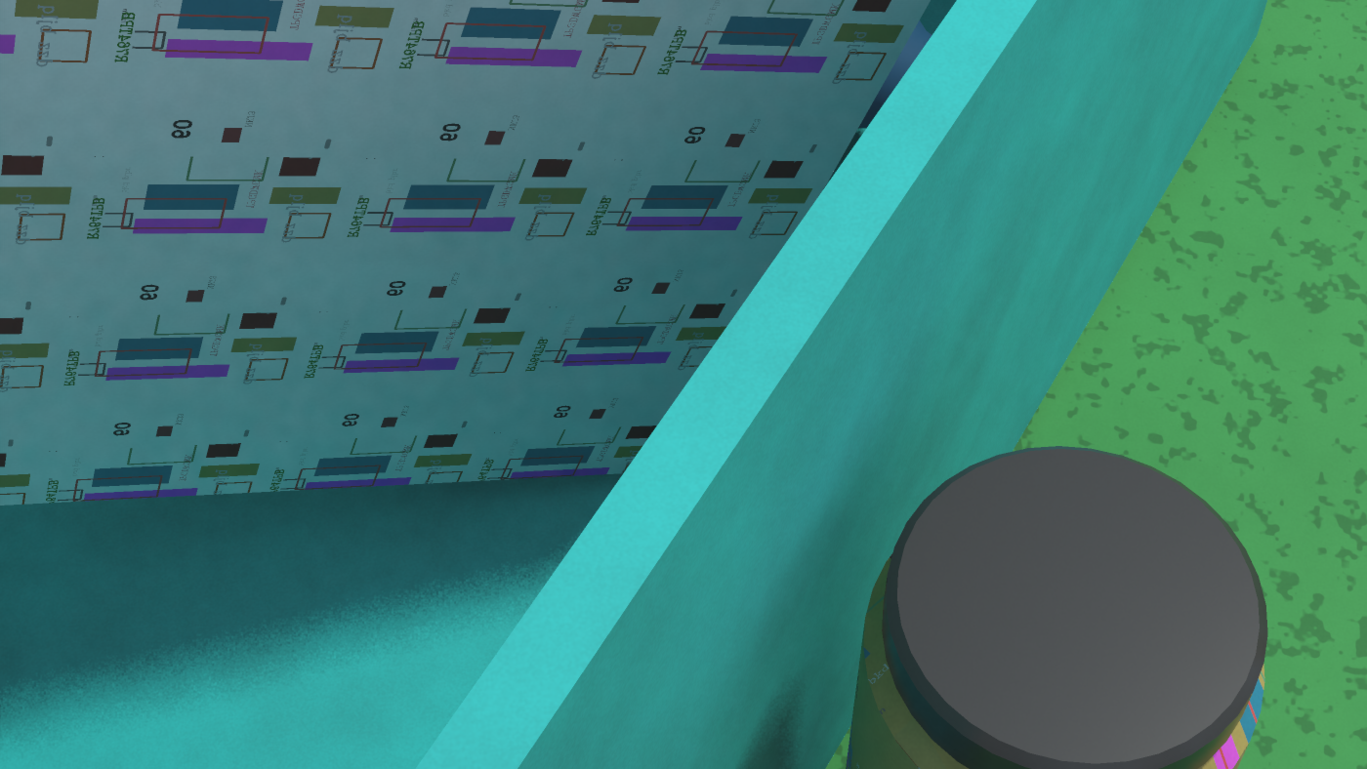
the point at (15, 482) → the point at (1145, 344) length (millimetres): 319
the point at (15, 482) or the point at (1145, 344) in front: point at (15, 482)
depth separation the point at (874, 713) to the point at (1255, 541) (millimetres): 173
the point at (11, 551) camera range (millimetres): 603
